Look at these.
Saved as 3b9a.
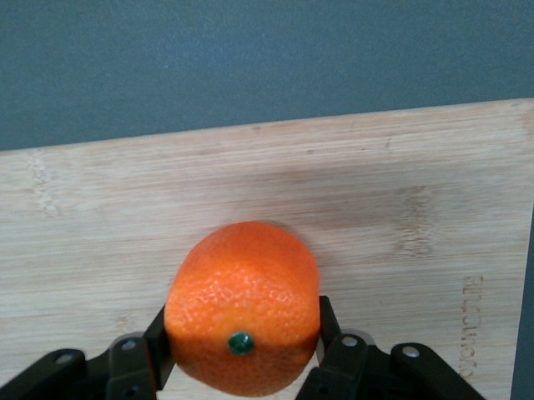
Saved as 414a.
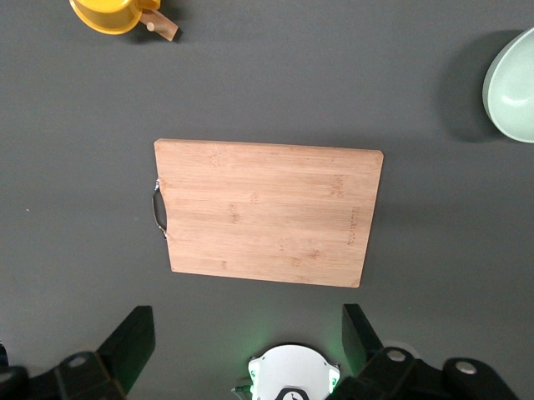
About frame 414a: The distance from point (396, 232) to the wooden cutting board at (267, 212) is 0.205m.
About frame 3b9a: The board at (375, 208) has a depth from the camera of 0.156m.
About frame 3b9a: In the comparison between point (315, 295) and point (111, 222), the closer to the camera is point (315, 295).
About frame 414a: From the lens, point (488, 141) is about 0.437m away.
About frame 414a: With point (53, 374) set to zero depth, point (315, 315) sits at 0.497m.
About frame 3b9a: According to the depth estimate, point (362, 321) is 0.173m from the camera.
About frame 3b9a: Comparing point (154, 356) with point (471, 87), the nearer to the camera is point (154, 356).
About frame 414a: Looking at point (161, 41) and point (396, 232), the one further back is point (396, 232).
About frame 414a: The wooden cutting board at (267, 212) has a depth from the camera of 0.504m.
